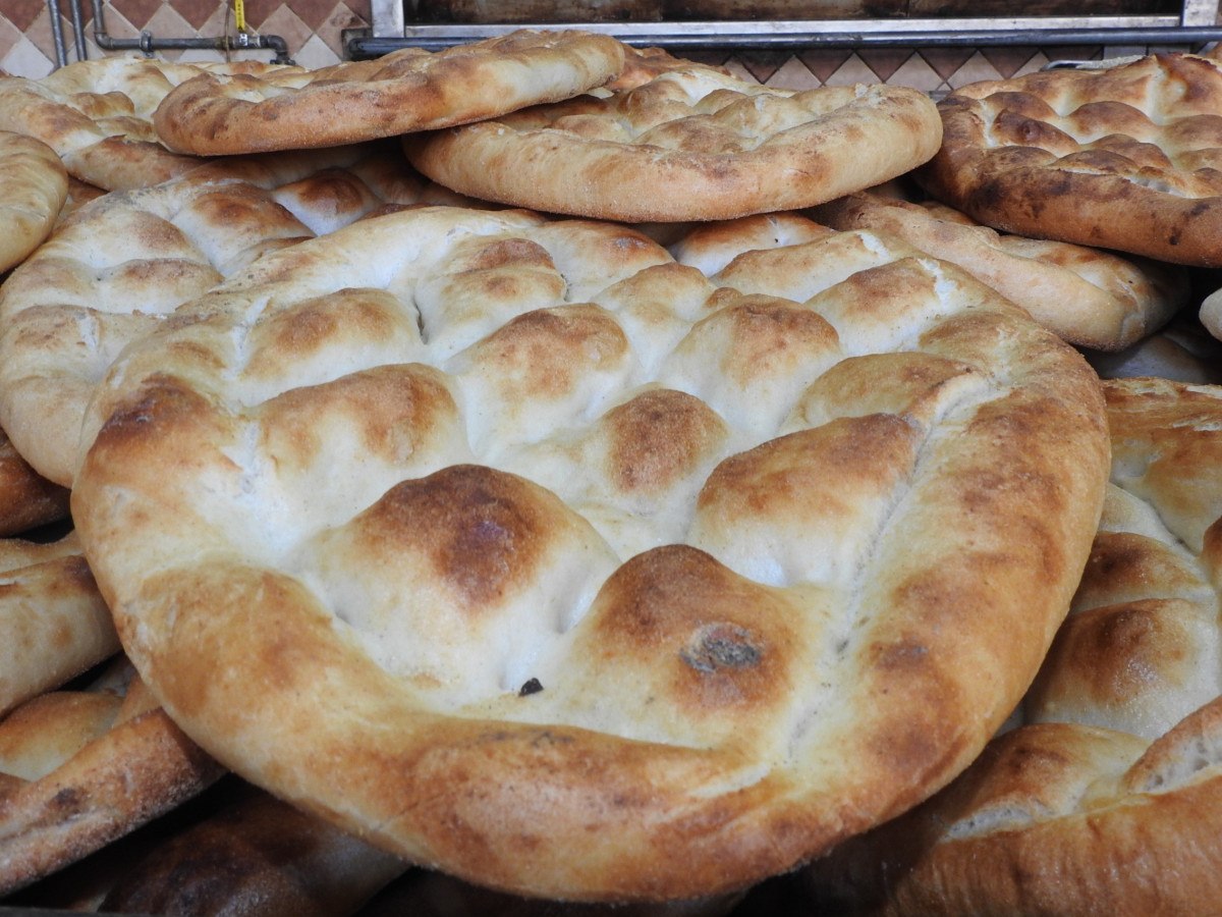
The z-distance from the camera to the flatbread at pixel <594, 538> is 45 cm.
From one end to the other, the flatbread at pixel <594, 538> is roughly 28 cm.
